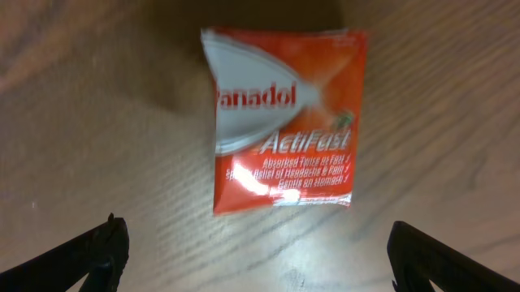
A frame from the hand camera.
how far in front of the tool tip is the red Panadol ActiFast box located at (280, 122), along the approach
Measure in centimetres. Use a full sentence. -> Ignoring sideways offset, the red Panadol ActiFast box located at (280, 122) is ahead of the fingertips along the tool axis by 3.2cm.
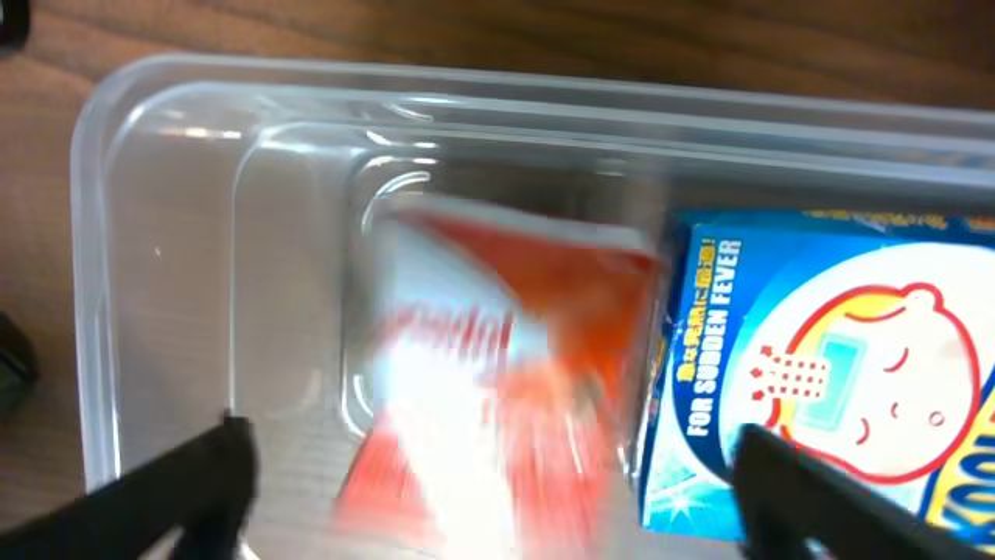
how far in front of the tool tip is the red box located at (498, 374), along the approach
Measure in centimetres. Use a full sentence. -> Ignoring sideways offset, the red box located at (498, 374) is ahead of the fingertips along the tool axis by 5.3cm.
